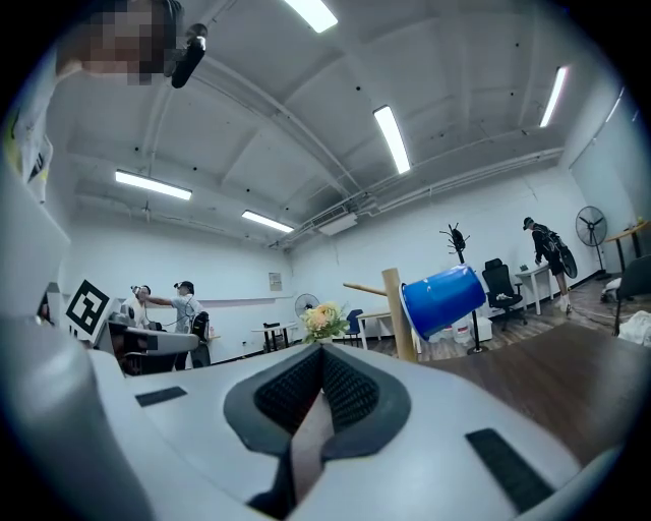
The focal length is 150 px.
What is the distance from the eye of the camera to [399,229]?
3.11 meters

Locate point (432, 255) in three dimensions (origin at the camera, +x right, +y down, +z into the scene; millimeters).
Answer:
(2112, -218, 2654)

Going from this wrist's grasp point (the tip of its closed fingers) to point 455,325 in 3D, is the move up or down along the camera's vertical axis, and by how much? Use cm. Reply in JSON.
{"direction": "down", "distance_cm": 83.2}

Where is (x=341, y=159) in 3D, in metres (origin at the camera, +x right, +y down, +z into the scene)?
(0.299, -2.002, 2.504)

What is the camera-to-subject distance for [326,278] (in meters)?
4.11

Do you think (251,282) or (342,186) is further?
(251,282)

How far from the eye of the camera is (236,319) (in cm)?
310.8

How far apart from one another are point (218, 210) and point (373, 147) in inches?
128.88

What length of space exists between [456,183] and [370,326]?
3.43 metres

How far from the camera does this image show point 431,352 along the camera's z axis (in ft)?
5.86

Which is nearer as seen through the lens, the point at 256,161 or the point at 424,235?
the point at 256,161

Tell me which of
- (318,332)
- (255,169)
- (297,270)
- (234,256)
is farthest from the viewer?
(297,270)

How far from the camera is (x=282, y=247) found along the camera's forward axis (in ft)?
15.52

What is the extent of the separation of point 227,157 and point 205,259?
2120mm

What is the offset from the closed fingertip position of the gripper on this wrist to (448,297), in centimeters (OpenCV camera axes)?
(12.7, -2.3, 1.8)

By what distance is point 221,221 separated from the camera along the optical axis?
2.94 meters

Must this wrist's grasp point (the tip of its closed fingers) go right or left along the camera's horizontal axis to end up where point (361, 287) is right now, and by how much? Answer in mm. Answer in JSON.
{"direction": "right", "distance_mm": 59}

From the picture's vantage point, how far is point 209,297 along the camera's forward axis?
271.5 cm

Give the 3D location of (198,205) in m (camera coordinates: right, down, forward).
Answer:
(-2.463, -1.211, 2.384)

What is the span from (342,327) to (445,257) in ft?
9.94

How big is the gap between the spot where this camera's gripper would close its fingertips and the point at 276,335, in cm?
404.0

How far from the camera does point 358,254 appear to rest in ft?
11.95

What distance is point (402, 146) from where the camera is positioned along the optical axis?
156.6 cm

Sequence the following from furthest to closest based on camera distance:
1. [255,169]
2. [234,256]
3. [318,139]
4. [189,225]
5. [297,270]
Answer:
1. [297,270]
2. [234,256]
3. [189,225]
4. [255,169]
5. [318,139]

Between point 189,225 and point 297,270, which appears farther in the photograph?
point 297,270

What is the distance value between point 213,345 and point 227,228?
2.51 m

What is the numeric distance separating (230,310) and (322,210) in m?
3.27
